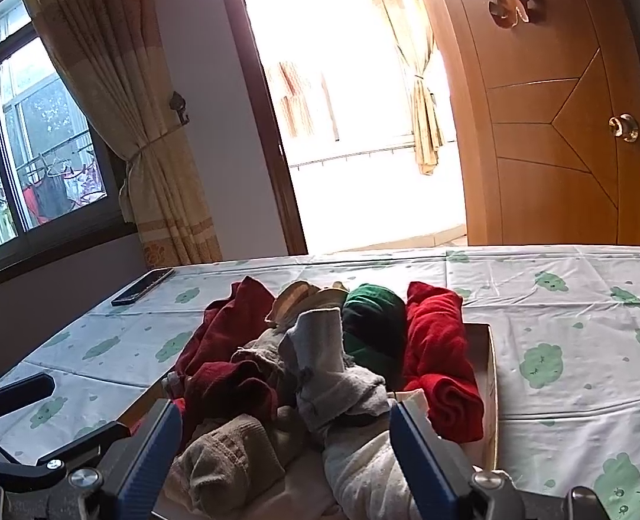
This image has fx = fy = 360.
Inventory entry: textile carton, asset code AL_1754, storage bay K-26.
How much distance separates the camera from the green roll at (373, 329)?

roughly 29.7 cm

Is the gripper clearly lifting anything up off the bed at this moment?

No, its open jaws are beside the pile of fabric items and nothing is clearly being lifted.

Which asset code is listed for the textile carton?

The asset code listed is AL_1754.

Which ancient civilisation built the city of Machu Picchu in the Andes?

The Inca

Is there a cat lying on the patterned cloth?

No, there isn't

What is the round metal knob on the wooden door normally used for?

It is used to open and close the door.

